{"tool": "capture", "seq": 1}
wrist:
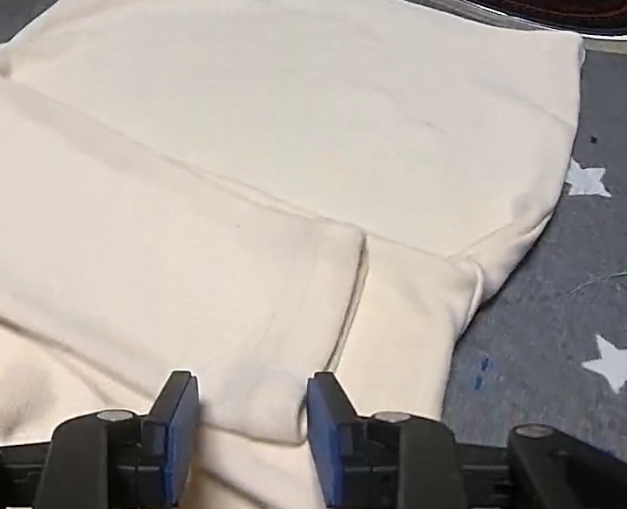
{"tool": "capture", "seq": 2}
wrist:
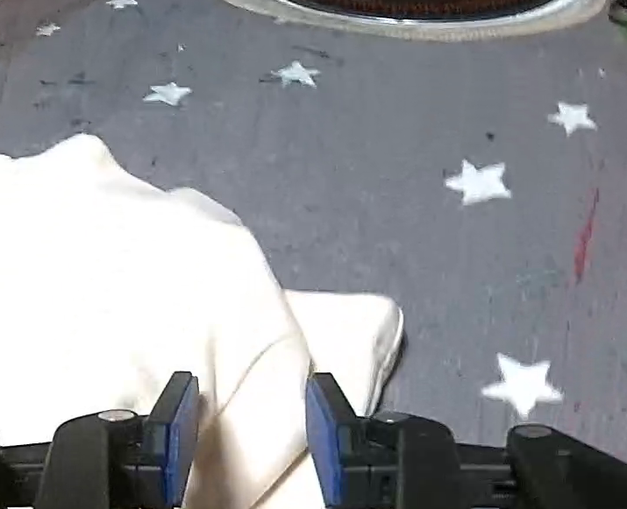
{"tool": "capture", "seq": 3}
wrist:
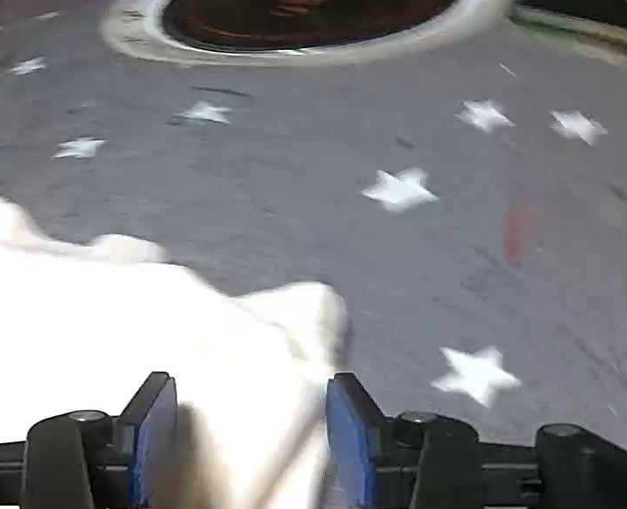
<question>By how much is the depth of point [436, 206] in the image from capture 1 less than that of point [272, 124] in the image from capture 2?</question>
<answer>57 millimetres</answer>
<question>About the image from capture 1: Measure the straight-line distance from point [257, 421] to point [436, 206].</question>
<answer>116 millimetres</answer>
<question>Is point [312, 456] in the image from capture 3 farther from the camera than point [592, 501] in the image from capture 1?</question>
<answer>Yes</answer>
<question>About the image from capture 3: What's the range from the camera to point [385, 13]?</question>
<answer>424 millimetres</answer>
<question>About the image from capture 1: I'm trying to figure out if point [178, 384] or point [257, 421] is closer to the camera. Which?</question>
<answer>Point [178, 384]</answer>
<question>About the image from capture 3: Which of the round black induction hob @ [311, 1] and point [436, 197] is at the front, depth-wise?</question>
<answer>Point [436, 197]</answer>
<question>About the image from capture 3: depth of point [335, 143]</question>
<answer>298 millimetres</answer>
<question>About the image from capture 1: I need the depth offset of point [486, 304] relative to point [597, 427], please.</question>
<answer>31 millimetres</answer>
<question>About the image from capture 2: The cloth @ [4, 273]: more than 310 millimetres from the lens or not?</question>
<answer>No</answer>
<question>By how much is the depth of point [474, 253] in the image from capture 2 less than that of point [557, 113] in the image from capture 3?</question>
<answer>67 millimetres</answer>
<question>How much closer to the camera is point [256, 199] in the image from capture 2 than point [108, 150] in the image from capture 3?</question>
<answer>49 millimetres</answer>
